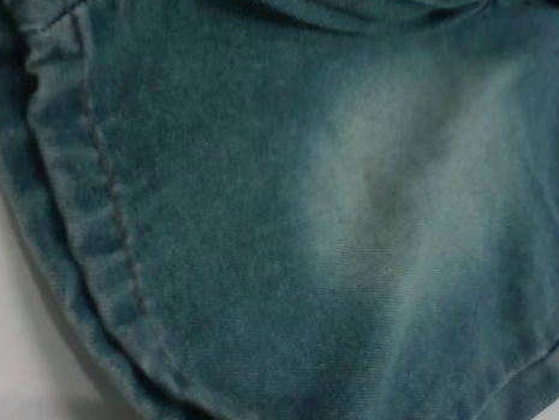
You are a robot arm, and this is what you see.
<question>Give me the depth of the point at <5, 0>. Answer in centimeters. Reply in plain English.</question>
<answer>Relative to the camera, the point at <5, 0> sits at a depth of 15.5 cm.</answer>
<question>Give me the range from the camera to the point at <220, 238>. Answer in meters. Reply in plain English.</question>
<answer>In camera coordinates, the point at <220, 238> has a depth of 0.203 m.</answer>
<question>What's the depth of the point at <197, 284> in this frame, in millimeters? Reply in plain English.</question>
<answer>The camera is separated from the point at <197, 284> by 194 mm.</answer>
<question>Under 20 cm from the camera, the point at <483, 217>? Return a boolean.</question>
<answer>false</answer>
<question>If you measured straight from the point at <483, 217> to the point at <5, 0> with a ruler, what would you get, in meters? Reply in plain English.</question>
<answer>A straight line from the point at <483, 217> to the point at <5, 0> would be 0.224 m long.</answer>
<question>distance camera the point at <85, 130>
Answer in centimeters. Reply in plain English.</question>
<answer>The distance between the lens and the point at <85, 130> is 17.2 cm.</answer>
